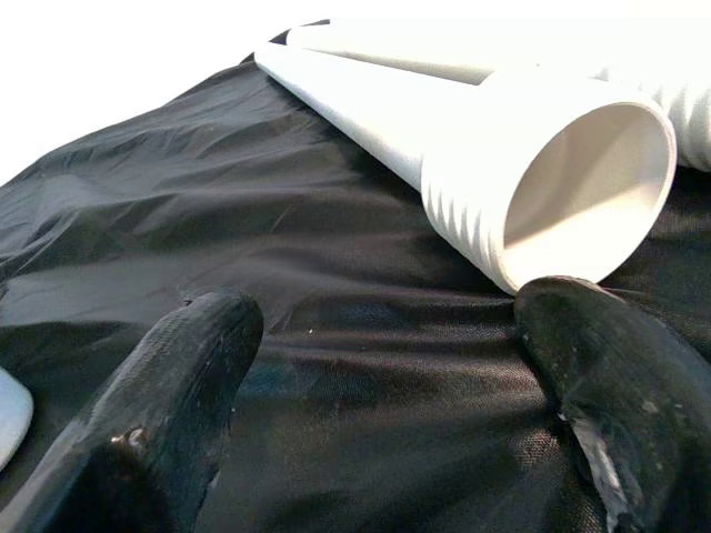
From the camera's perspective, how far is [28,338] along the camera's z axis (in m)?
0.18

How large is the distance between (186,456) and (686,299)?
10.8cm

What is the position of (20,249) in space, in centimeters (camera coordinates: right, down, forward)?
(-20.0, -0.7, 26.4)

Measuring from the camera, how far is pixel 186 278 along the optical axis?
183 mm

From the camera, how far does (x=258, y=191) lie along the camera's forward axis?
205 mm

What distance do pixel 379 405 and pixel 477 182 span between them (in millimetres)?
55

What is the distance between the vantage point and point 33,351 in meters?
0.18

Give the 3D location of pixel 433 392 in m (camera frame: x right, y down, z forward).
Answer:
(0.017, 0.030, 0.102)

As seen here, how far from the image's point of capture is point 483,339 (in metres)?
0.11

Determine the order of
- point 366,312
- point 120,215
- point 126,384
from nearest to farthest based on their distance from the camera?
point 126,384, point 366,312, point 120,215

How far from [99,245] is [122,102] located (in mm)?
301

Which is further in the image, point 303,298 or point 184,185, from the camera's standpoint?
point 184,185

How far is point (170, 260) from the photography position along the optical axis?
0.20m

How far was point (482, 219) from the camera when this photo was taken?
0.09 meters

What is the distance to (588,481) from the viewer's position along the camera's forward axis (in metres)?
0.08

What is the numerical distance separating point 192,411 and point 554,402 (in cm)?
6.8

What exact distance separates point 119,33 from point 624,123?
0.50 metres

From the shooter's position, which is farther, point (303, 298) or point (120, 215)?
point (120, 215)

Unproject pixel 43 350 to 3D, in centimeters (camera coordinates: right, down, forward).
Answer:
(-12.4, 3.5, 17.6)

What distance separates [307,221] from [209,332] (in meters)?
0.11

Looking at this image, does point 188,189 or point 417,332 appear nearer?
point 417,332

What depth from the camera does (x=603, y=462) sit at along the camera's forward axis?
71 mm

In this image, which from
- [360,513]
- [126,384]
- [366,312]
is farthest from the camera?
[366,312]
